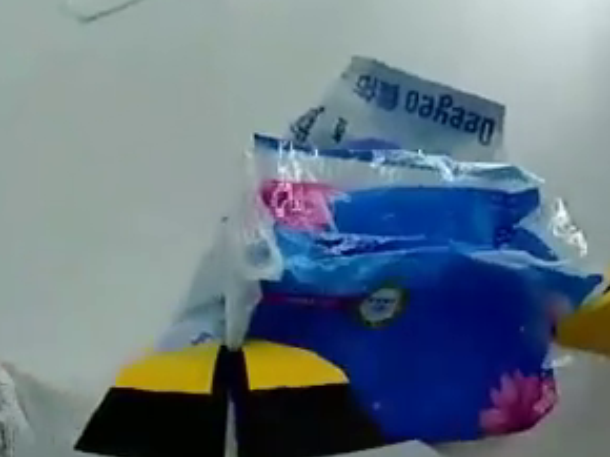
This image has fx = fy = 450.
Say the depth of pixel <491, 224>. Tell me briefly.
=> Pixel <491, 224> lies at roughly 0.162 m from the camera.
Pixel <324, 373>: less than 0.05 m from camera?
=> No.
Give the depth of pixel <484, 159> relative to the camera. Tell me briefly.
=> The depth of pixel <484, 159> is 0.245 m.
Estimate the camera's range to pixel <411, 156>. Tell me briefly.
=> From the viewpoint of this photo, pixel <411, 156> is 0.170 m away.
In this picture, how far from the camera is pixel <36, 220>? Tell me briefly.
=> Pixel <36, 220> sits 0.206 m from the camera.
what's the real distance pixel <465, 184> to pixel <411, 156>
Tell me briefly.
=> The segment joining pixel <465, 184> and pixel <411, 156> has a length of 0.025 m.
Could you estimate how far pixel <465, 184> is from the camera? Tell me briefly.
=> Pixel <465, 184> is at a depth of 0.166 m.
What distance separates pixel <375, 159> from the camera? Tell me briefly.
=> The camera is separated from pixel <375, 159> by 0.166 m.
